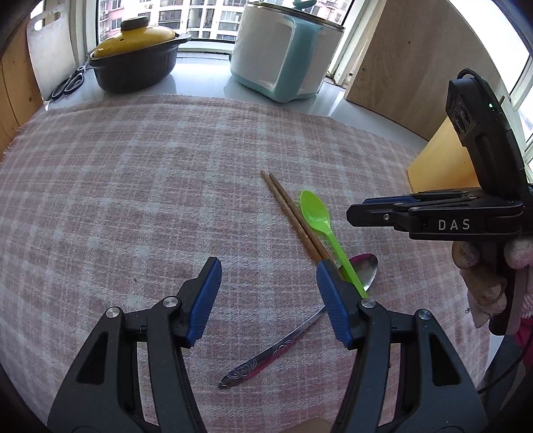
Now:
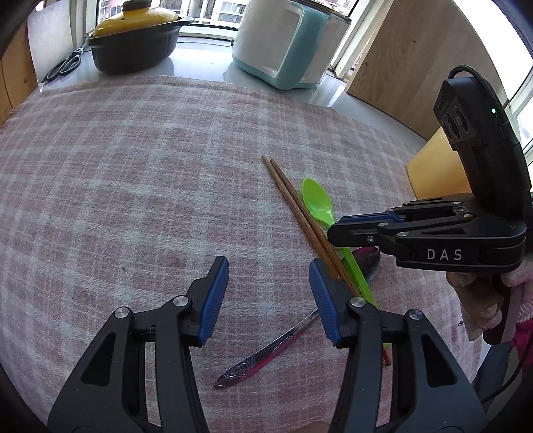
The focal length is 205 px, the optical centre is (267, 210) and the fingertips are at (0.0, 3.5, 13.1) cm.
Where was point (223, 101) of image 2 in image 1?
[223, 118]
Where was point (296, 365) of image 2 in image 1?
[296, 367]
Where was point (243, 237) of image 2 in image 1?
[244, 249]
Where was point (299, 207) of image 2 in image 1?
[297, 218]
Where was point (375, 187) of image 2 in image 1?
[374, 194]
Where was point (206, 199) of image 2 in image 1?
[209, 214]
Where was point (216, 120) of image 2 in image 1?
[216, 138]
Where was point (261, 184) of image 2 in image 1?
[260, 198]
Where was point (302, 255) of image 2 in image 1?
[301, 264]
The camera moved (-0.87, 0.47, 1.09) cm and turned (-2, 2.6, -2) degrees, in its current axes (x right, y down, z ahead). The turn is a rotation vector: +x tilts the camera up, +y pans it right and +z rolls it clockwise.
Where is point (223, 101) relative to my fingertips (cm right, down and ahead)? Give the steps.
Match in image 1: (223, 118)
Lens distortion: too large to triangulate
Depth by eye: about 21.5 cm
Right of the camera: about -5.2 cm
Down from the camera: about -12.9 cm
Offset = (right, down, depth) - fingertips = (-5.2, -12.9, 21.5) - (0.0, 3.5, 13.1) = (-5.2, -16.4, 8.4) cm
Between the fingers? no
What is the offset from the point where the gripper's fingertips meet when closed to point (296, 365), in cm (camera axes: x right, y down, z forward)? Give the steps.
Match in image 1: (296, 367)
Lens distortion: too large to triangulate
Depth by eye: about 11.1 cm
Right of the camera: about 2.0 cm
Down from the camera: about 10.7 cm
Offset = (right, down, depth) - fingertips = (2.0, 10.7, 11.1) - (0.0, 3.5, 13.1) = (2.0, 7.2, -2.0) cm
Between the fingers? no
